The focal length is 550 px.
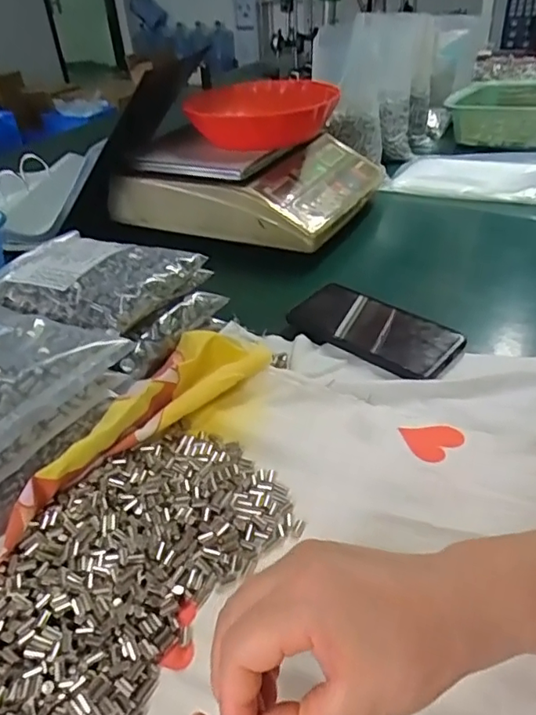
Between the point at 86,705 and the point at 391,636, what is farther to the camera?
the point at 86,705

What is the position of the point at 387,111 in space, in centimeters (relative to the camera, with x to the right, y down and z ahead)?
(20.1, -41.4, 92.9)

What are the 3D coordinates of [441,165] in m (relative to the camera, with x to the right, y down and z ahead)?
(0.282, -0.311, 0.896)

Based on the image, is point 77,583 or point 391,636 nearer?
point 391,636

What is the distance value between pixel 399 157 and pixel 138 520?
2.708 feet

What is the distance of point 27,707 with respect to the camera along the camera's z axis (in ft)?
0.905

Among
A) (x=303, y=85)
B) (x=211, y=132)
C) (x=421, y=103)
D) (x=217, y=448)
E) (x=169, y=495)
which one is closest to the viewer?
(x=169, y=495)

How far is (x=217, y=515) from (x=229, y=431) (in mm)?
83

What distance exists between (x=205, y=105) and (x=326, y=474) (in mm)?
661

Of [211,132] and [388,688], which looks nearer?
[388,688]

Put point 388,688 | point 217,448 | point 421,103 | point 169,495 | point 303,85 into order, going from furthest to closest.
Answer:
point 421,103, point 303,85, point 217,448, point 169,495, point 388,688

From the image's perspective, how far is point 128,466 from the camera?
16.01 inches

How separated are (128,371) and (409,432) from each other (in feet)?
0.752

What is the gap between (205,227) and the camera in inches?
28.53

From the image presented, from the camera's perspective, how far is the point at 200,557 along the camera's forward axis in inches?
13.47

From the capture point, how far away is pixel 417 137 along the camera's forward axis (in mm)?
1046

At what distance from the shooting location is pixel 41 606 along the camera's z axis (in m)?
0.313

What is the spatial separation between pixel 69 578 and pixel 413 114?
97.5 centimetres

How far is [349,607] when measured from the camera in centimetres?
20.8

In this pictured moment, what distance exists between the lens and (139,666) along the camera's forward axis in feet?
0.964

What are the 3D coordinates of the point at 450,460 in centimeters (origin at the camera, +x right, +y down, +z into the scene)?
(13.3, 7.5, 40.1)

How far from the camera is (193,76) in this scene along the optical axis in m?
1.650

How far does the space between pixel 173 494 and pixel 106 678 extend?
12.4cm
